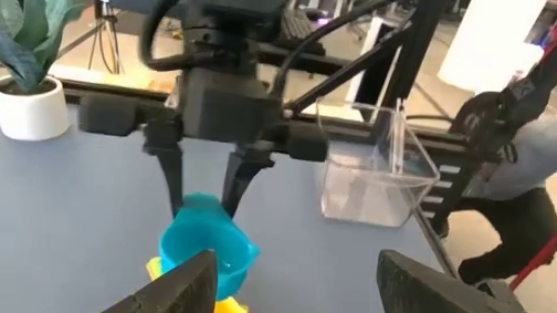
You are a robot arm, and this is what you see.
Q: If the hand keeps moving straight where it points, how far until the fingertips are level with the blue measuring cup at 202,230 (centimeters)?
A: Roughly 15.3 cm.
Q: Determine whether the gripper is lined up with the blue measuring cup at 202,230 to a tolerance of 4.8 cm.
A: No.
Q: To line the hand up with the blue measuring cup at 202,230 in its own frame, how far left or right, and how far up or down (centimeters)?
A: Left by 5.9 cm; down by 5.8 cm.
